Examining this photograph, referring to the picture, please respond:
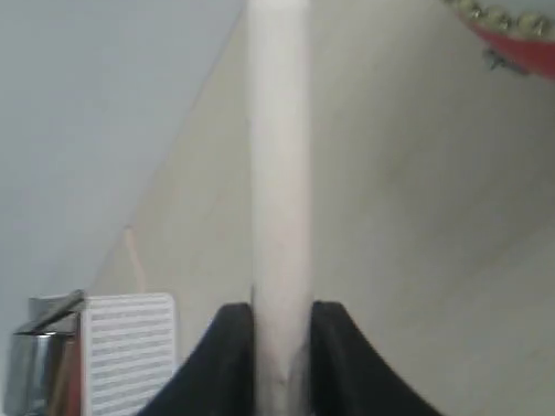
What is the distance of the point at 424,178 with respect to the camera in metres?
0.313

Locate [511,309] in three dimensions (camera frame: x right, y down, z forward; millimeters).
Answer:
(116, 50, 272)

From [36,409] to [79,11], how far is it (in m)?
0.344

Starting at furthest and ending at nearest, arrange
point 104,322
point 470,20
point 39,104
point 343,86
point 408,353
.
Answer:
point 104,322 > point 39,104 > point 343,86 > point 408,353 > point 470,20

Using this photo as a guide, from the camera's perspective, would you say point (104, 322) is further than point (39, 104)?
Yes

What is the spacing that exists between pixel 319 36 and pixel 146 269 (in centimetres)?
35.3

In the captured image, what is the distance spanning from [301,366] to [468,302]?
0.205 m

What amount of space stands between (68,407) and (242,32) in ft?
1.179

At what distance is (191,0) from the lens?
423mm

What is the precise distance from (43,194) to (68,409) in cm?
20.3

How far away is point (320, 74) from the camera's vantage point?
0.385 meters

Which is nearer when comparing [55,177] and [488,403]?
[488,403]

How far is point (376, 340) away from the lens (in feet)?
1.120

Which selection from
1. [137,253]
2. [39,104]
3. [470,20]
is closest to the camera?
[470,20]

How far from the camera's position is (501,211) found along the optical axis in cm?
27.6

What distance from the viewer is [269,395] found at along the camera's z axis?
0.109 meters

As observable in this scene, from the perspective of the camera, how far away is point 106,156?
1.715 ft

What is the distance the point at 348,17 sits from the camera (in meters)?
0.363

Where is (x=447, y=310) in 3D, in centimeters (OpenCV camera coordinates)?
(9.3, 5.6, 30.1)

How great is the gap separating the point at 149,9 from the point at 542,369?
0.353 m

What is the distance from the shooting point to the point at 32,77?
1.378 ft

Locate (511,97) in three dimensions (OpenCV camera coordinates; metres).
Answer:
(0.116, -0.055, 0.272)
